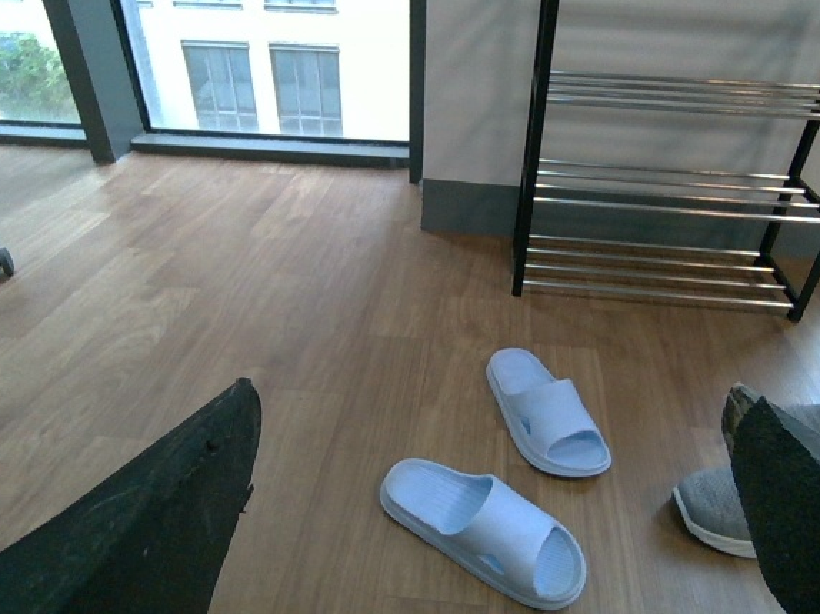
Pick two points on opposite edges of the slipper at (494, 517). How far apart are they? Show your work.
Actual size ≈ 9.0 cm
Endpoints: (462, 565), (513, 491)
Apparent size = √((513 − 462)² + (565 − 491)²) = 90 px
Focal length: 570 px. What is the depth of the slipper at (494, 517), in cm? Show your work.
Distance from the camera = focal length × actual size / apparent size = 570 × 9.0 / 90 = 57.0 cm
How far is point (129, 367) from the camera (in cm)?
84.1
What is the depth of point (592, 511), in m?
0.65
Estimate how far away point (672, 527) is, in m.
0.63
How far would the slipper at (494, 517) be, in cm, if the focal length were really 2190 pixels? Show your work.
Distance from the camera = focal length × actual size / apparent size = 2190 × 9.0 / 90 = 219.0 cm
